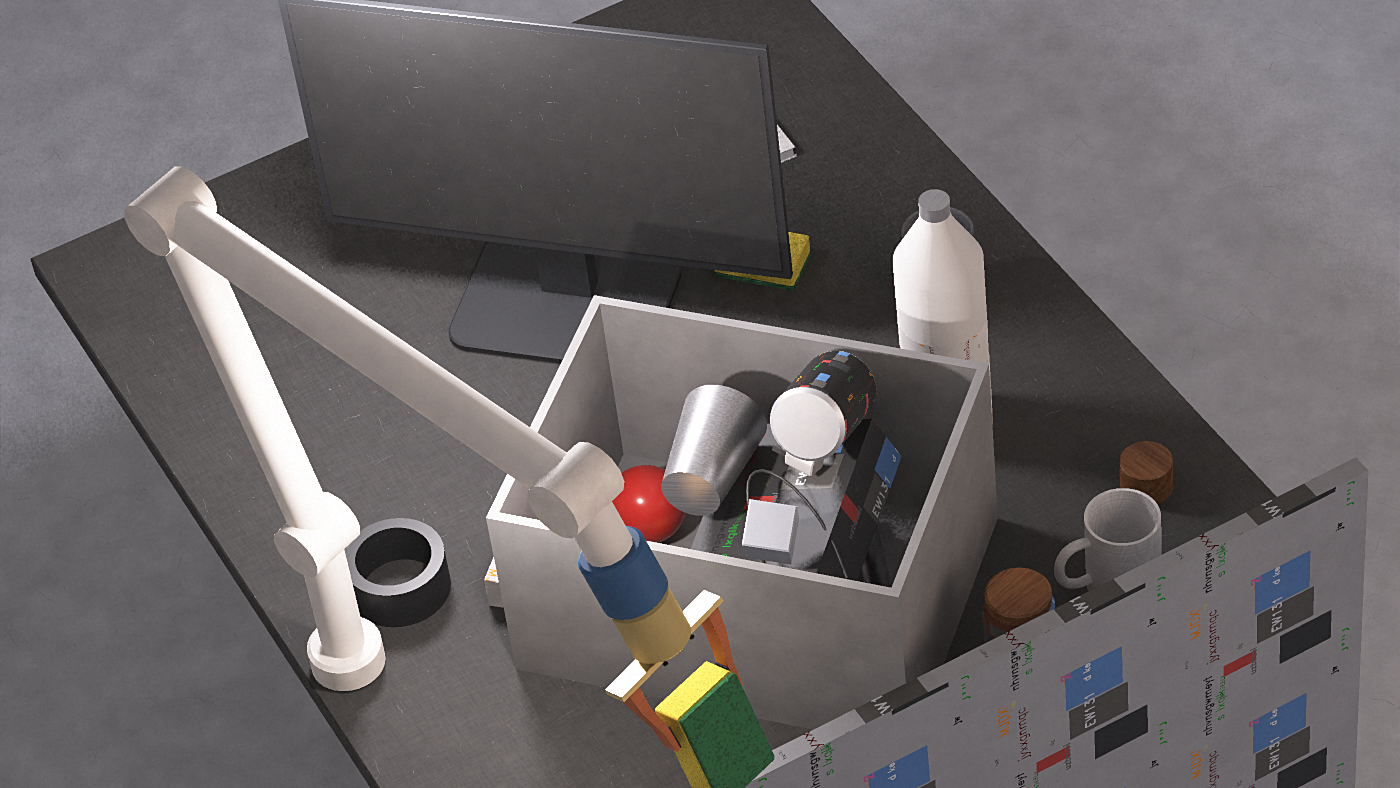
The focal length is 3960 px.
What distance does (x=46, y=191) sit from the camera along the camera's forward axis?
5.337 meters

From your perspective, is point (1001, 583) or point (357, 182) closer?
point (1001, 583)

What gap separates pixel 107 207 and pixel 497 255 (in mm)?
1226

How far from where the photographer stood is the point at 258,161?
4380mm

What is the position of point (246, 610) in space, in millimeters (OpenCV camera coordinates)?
(-547, 261, 4783)

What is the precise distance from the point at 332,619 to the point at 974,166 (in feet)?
5.478

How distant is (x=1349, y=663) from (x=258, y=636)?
144.3 cm

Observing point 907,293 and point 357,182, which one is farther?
point 357,182

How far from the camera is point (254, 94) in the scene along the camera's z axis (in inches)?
213.93

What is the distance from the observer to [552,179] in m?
4.039

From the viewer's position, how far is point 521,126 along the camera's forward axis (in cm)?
399.5

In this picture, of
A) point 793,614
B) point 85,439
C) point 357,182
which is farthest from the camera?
point 85,439

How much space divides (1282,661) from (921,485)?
1.281 feet

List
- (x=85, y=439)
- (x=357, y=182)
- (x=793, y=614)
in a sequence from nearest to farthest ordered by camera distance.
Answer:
1. (x=793, y=614)
2. (x=357, y=182)
3. (x=85, y=439)

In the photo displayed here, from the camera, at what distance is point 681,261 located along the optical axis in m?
4.077

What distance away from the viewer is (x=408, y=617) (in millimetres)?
3882

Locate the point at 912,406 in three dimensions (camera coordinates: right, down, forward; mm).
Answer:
(205, 12, 3822)

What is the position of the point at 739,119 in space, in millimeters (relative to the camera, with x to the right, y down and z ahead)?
(39, -271, 3905)

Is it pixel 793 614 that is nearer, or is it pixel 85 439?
pixel 793 614

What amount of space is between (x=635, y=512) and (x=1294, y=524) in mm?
642

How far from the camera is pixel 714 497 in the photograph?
12.314ft

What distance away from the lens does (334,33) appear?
396.9cm

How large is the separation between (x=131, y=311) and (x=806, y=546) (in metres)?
0.902
